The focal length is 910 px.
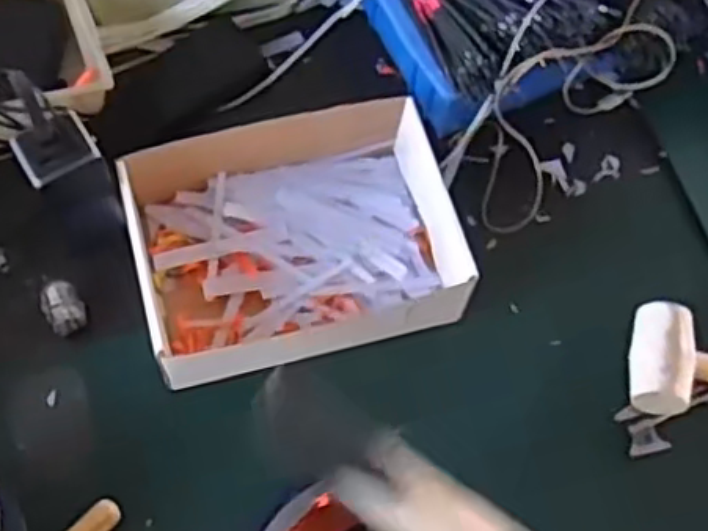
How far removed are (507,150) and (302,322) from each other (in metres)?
0.242

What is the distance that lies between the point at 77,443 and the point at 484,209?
0.386 m

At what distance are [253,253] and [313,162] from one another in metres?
0.104

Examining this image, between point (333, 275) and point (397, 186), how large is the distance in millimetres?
105

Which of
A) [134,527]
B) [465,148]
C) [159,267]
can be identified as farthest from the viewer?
[465,148]

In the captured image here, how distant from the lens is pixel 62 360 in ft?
2.308

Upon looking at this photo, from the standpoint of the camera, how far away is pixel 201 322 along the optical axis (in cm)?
71.9

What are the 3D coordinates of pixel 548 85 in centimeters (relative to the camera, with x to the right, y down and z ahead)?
(15.2, -14.1, 73.3)

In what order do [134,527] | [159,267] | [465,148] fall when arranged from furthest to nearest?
[465,148] > [159,267] > [134,527]

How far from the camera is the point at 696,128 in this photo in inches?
32.74

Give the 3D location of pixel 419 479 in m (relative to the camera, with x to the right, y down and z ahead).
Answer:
(0.033, 0.110, 0.467)

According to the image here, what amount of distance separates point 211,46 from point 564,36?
307 mm

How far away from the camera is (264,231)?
2.441 feet

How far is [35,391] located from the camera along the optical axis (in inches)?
27.18

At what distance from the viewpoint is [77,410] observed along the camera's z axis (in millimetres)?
689

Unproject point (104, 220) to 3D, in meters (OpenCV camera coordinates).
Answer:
(-0.200, -0.036, 0.716)

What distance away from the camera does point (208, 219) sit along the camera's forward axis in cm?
74.0

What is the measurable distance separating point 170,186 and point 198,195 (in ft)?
0.083

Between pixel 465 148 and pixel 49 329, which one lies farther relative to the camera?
pixel 465 148

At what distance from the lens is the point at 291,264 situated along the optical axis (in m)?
0.738

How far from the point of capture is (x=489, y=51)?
2.397 ft

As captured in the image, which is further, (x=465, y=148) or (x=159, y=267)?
(x=465, y=148)
